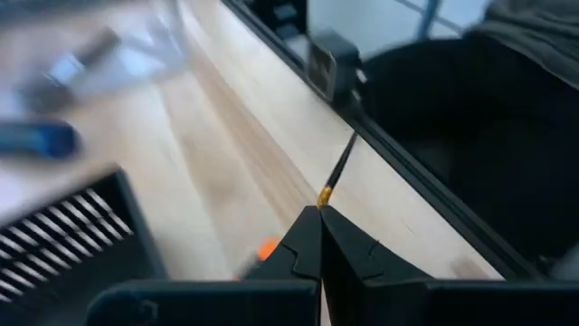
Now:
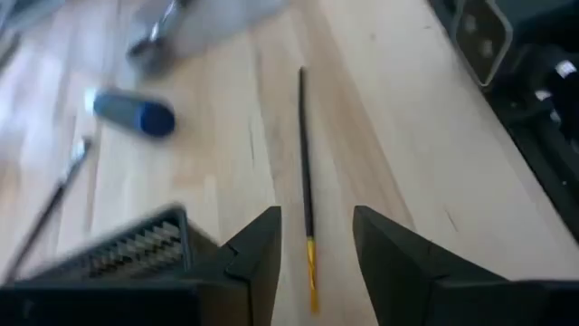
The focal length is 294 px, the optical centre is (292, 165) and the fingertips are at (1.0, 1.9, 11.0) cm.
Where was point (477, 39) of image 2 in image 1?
[320, 72]
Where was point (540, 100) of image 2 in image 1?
[358, 100]
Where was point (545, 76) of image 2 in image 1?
[355, 84]
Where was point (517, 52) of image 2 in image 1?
[340, 72]
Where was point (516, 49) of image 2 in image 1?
[339, 70]
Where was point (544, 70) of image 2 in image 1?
[353, 80]
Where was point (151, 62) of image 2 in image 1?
[52, 103]
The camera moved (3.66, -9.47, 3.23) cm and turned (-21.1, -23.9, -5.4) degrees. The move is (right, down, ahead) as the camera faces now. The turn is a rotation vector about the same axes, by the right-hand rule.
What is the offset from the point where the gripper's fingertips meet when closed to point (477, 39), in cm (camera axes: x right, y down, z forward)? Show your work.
In image 1: (320, 72)
Lens distortion: small
With the camera's turn undone = (320, 72) rotated by (21.1, 23.9, 5.4) degrees = (504, -92)
Parallax in y = -92 - 39 = -131 px
Pixels from centre = -92 - 165 = -257 px
Depth = (focal length × move down - pixels from centre × move ahead) / parallax = (294 × (-9.47) - (-257) × 3.23) / (-131) = (-2784.18 - (-830.11)) / (-131) = -1954.07 / (-131) = 14.9 cm
Right of the camera ≈ 9.5 cm
Down from the camera ≈ -6.5 cm
Offset = (right, down, depth) - fingertips = (9.5, -6.5, 14.9) - (1.0, 1.9, 11.0) = (8.5, -8.4, 3.9) cm
Would closing now pinch that exact spot? no
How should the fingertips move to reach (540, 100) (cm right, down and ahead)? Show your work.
In image 1: (358, 100)
Lens distortion: small
With the camera's turn undone = (358, 100) rotated by (21.1, 23.9, 5.4) degrees = (559, -50)
Parallax in y = -50 - 100 = -150 px
Pixels from centre = -50 - 165 = -215 px
Depth = (focal length × move down - pixels from centre × move ahead) / parallax = (294 × (-9.47) - (-215) × 3.23) / (-150) = (-2784.18 - (-694.45)) / (-150) = -2089.73 / (-150) = 13.9 cm
Right of the camera ≈ 11.9 cm
Down from the camera ≈ -3.2 cm
Offset = (right, down, depth) - fingertips = (11.9, -3.2, 13.9) - (1.0, 1.9, 11.0) = (10.9, -5.1, 2.9) cm
Would closing now pinch that exact spot? no
